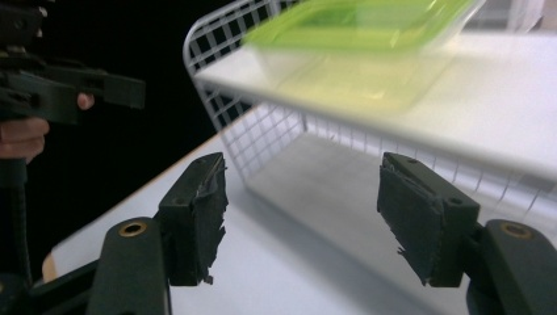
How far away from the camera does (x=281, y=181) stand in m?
0.451

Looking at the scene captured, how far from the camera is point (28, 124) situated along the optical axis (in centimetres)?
24.5

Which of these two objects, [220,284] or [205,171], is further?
[220,284]

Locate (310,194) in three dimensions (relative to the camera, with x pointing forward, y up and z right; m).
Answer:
(0.414, -0.055, 0.047)

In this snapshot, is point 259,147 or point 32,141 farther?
point 259,147

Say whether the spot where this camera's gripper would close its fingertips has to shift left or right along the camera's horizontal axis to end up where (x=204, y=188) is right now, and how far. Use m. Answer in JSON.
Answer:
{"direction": "left", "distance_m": 0.029}

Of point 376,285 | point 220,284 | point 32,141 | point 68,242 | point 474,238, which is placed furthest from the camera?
point 68,242

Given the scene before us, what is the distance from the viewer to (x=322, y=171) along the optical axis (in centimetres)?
44.0

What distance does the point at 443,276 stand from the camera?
0.072 metres

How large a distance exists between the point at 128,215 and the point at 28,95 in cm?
38.3

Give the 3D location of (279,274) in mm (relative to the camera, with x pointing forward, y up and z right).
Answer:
(345, -143, 1)

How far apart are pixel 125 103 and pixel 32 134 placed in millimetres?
89

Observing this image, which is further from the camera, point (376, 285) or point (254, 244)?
point (254, 244)

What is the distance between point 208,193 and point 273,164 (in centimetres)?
40.7

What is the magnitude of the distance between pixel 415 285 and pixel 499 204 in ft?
0.462

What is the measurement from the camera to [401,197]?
86 millimetres

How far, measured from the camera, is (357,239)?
13.52 inches

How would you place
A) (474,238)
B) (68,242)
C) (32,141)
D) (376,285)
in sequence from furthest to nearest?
(68,242) > (376,285) > (32,141) > (474,238)

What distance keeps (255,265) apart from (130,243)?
12.86 inches

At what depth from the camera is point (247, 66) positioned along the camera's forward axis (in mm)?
341

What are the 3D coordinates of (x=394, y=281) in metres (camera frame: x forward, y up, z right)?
(0.299, -0.131, 0.123)

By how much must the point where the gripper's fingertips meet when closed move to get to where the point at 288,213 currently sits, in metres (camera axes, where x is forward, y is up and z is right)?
(0.293, -0.073, 0.006)

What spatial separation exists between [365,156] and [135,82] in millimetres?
329

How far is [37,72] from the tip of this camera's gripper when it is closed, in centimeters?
24.2

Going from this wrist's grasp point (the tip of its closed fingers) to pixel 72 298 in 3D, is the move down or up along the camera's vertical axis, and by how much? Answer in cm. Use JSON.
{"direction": "down", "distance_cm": 2.4}

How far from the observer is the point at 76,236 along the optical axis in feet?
1.653

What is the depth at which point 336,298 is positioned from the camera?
1.004 feet
